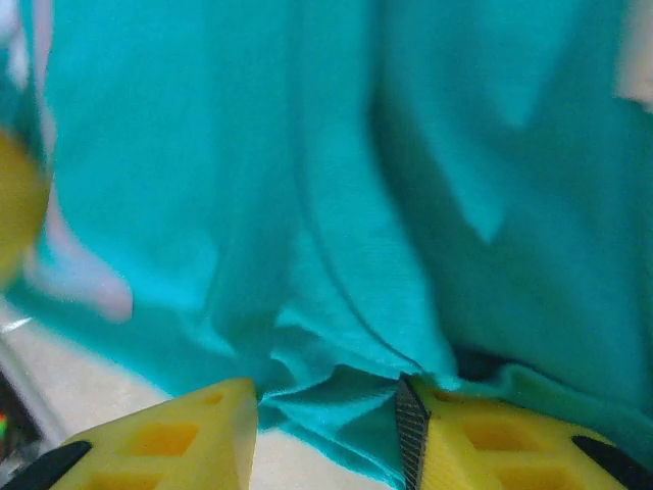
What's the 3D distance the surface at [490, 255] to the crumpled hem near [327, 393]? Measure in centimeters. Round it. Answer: About 5 centimeters.
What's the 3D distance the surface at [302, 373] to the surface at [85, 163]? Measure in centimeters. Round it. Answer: About 10 centimeters.
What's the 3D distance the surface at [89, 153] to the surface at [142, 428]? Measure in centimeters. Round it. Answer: About 10 centimeters.
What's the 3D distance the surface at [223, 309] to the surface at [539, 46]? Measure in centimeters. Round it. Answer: About 9 centimeters.
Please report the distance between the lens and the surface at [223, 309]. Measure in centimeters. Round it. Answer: Approximately 11 centimeters.
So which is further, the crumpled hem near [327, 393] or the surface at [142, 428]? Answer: The crumpled hem near [327, 393] is farther.
